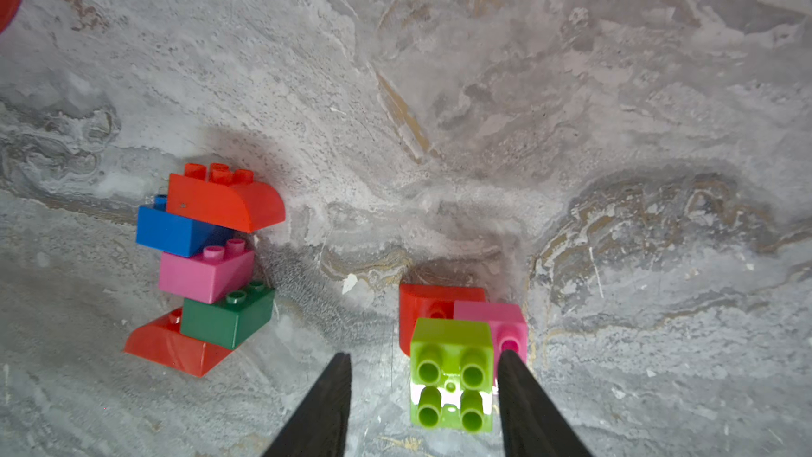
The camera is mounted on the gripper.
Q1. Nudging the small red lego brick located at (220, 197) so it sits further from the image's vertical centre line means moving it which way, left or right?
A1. Left.

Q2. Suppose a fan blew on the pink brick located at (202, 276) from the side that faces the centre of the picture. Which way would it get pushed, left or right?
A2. Left.

